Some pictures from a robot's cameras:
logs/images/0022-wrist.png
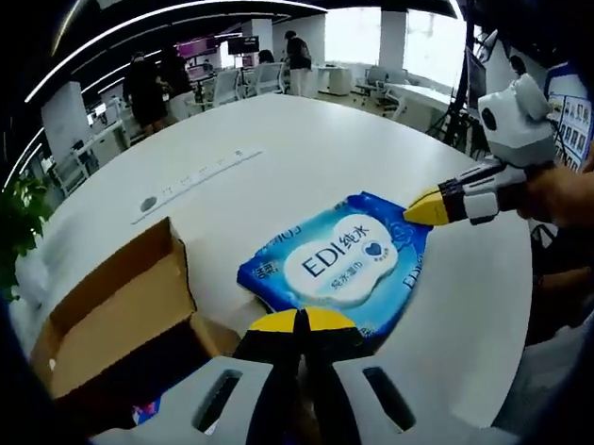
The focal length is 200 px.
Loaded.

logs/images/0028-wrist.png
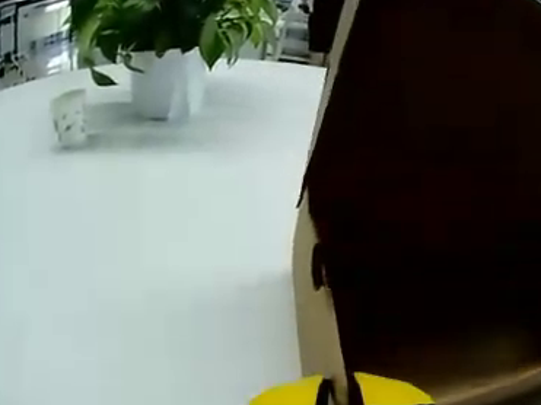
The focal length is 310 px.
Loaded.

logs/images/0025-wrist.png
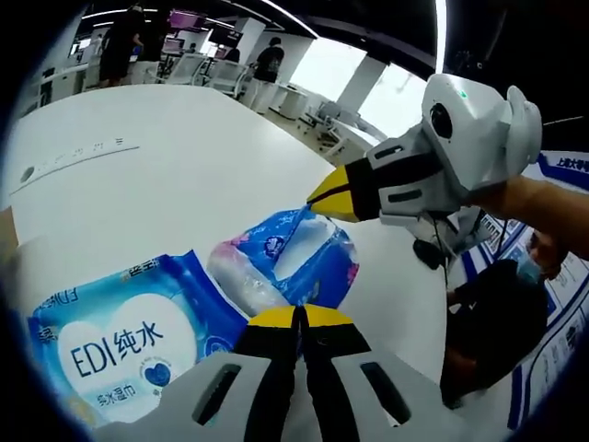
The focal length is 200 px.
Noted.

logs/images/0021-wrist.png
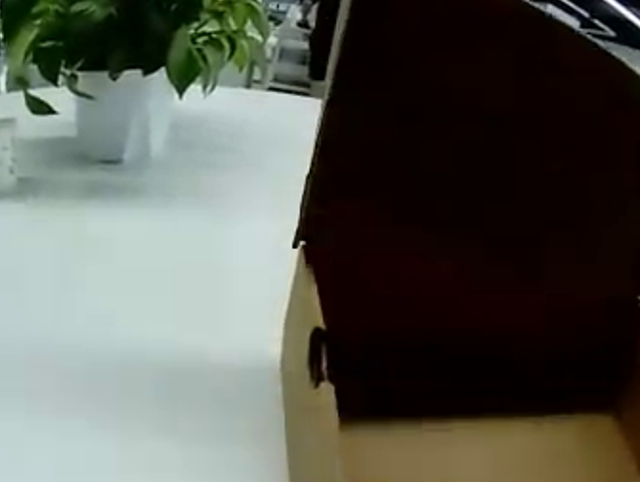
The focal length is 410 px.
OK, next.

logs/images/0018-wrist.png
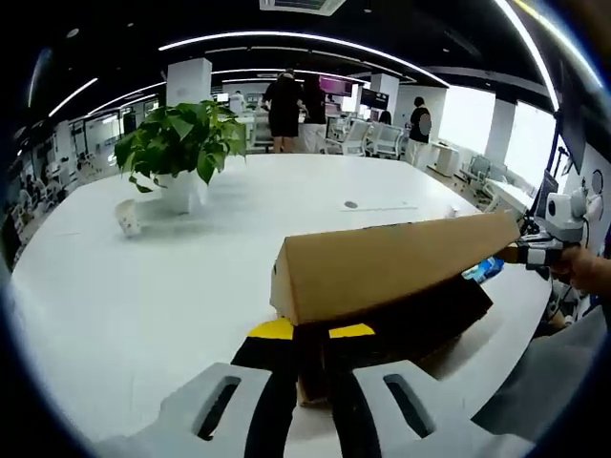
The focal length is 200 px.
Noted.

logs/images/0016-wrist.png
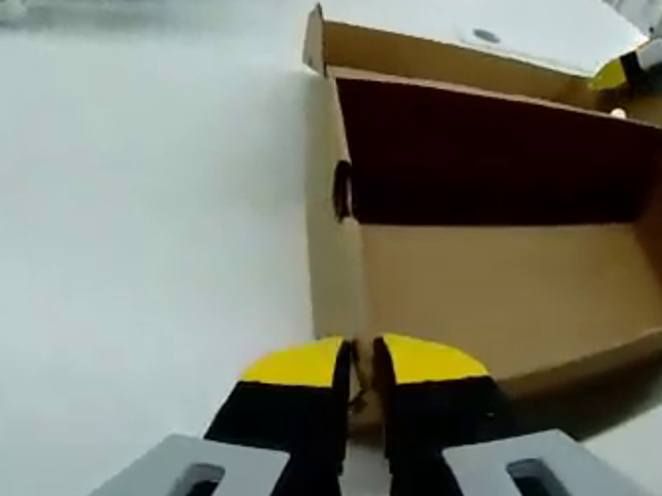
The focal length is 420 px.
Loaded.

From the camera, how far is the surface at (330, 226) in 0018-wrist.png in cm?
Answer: I'd say 48.9 cm.
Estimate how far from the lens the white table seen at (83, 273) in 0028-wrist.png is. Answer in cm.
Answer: Looks like 24.5 cm.
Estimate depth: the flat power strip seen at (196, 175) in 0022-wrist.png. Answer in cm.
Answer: I'd estimate 34.5 cm.
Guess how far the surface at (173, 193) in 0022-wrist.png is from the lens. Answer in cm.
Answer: Its depth is about 31.1 cm.
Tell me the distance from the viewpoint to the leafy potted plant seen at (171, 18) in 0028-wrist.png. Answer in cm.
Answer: 37.0 cm or so.
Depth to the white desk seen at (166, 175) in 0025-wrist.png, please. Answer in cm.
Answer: Somewhere near 20.5 cm.
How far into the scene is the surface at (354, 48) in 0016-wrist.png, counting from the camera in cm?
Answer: 32.9 cm or so.
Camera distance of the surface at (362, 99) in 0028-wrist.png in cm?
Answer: Close to 16.1 cm.
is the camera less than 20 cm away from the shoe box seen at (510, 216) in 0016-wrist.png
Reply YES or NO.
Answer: NO
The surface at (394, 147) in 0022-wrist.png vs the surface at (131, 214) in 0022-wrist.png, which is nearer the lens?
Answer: The surface at (131, 214) in 0022-wrist.png is closer to the camera.
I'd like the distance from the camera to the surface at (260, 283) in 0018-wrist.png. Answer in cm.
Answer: 32.5 cm or so.
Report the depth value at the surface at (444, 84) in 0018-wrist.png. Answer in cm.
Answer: About 374.3 cm from the camera.
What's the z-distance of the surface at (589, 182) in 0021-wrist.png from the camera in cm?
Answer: It's roughly 21.9 cm from the lens.
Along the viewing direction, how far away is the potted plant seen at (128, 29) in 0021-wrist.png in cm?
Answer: Close to 36.1 cm.
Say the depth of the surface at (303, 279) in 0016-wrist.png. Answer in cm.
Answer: I'd estimate 23.4 cm.
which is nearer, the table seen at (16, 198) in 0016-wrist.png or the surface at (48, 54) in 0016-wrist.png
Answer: The table seen at (16, 198) in 0016-wrist.png is nearer.
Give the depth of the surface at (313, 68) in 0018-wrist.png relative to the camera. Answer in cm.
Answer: It's roughly 510.5 cm from the lens.
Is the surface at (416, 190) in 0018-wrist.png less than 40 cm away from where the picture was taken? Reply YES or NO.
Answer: NO
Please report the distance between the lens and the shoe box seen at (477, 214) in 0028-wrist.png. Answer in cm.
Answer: Maybe 20.8 cm.
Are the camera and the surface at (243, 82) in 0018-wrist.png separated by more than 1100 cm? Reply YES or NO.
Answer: NO
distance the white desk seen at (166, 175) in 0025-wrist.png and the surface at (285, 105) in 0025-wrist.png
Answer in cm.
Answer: 465.2 cm or so.
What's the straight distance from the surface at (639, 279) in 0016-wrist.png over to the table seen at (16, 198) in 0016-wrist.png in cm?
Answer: Approximately 44.7 cm.
